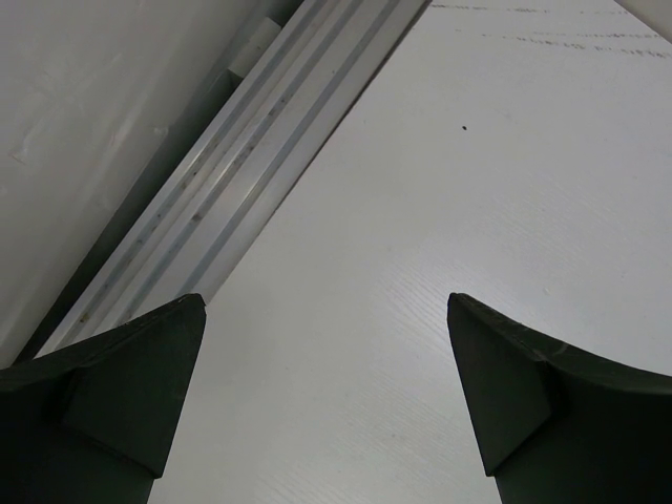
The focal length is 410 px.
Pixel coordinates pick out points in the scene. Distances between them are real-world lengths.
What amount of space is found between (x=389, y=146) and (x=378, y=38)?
0.389 ft

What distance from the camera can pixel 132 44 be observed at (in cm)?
29.4

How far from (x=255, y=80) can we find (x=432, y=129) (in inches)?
7.14

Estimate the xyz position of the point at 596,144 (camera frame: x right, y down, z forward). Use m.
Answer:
(0.257, -0.113, 0.405)

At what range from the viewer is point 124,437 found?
96 millimetres

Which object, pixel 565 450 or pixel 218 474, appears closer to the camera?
pixel 565 450

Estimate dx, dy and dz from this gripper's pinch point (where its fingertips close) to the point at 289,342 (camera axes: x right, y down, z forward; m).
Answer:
(-0.037, 0.057, 0.208)

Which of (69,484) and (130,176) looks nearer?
(69,484)

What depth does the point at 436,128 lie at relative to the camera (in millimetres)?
389

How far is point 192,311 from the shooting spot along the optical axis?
0.14 meters

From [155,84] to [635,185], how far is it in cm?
46.3

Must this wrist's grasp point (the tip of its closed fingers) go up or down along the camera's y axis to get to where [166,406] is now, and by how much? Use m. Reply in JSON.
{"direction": "down", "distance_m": 0.027}

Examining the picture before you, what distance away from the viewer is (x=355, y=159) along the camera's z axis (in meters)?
0.38

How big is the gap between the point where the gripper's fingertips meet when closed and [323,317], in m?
0.22

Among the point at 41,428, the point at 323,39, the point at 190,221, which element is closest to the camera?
the point at 41,428

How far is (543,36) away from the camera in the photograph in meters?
0.41

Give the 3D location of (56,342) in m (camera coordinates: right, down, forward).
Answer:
(-0.252, 0.076, 0.362)

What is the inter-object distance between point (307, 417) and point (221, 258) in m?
0.16

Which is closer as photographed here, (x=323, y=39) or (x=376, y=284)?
(x=376, y=284)

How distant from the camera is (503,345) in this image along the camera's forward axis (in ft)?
0.33

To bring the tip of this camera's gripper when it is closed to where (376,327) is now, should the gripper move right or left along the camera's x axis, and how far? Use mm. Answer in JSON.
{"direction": "right", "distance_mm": 39}

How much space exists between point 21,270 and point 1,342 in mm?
80

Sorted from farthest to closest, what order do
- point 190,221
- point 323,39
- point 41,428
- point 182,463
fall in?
point 323,39 → point 190,221 → point 182,463 → point 41,428

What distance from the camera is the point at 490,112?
1.301 ft

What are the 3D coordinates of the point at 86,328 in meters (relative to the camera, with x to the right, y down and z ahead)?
(-0.226, 0.063, 0.365)

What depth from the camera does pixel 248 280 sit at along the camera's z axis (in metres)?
0.36

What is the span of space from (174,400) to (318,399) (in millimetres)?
246
